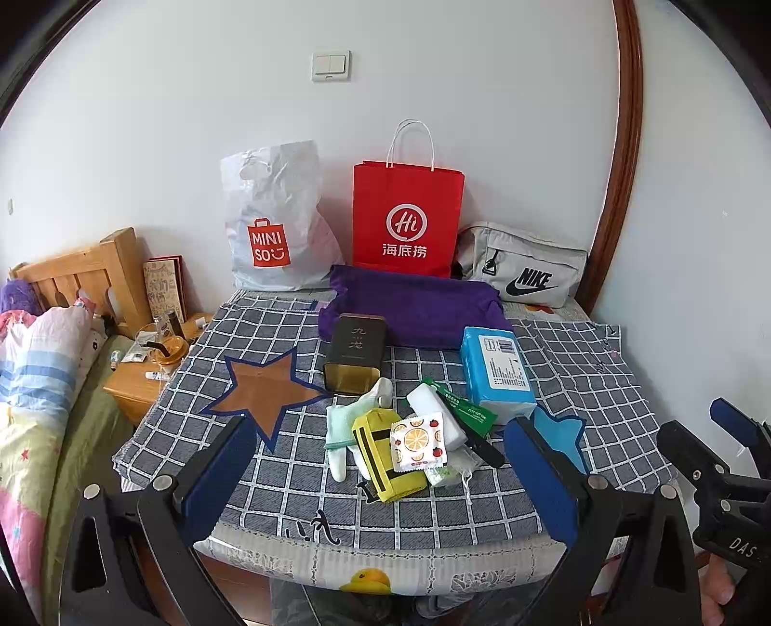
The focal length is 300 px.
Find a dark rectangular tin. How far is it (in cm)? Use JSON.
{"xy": [356, 352], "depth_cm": 41.2}
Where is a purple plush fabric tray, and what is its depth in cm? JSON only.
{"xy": [414, 302], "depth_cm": 63.1}
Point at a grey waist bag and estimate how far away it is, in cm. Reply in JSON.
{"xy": [520, 264], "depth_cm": 62.6}
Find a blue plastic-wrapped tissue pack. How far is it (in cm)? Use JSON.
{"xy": [497, 370], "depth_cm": 40.4}
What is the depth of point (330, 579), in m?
0.228
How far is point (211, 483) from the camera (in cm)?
7.1
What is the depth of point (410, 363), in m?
0.490
